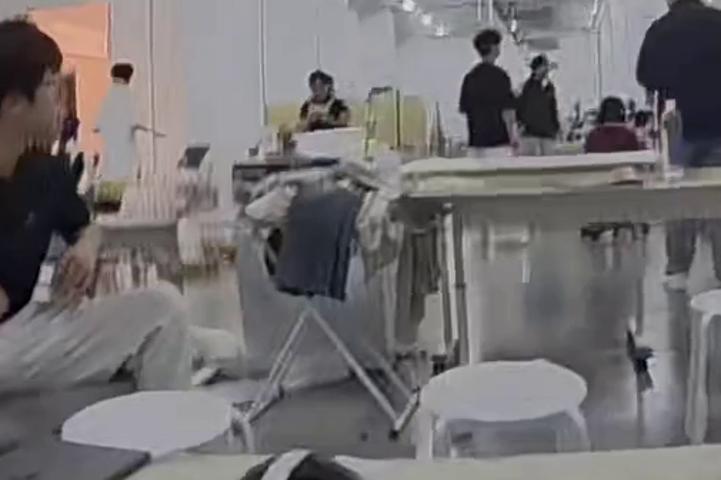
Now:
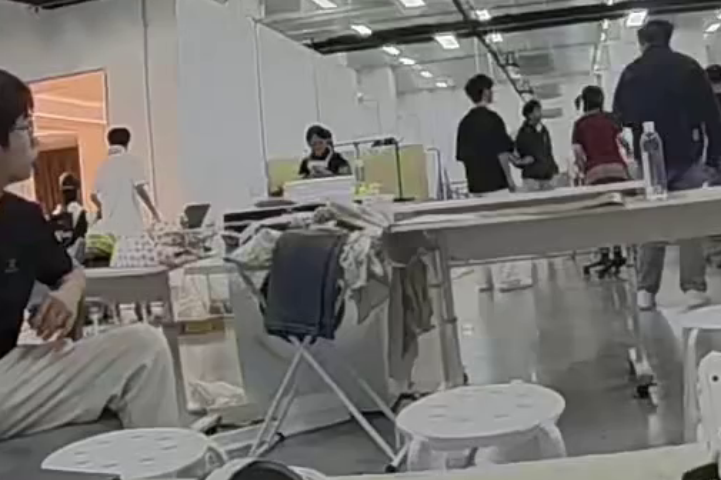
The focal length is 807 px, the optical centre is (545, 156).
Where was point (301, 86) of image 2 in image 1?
[303, 26]
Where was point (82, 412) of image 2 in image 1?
[95, 371]
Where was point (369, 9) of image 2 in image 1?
out of view
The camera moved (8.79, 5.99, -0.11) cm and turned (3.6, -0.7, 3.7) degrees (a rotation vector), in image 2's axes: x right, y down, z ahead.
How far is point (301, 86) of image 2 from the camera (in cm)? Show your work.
Same point in image 1: (303, 26)
Lens distortion: too large to triangulate
Depth by eye ≈ 816.5 cm
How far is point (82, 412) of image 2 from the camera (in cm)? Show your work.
Same point in image 1: (95, 371)
Lens distortion: too large to triangulate
Depth by eye ≈ 152.1 cm
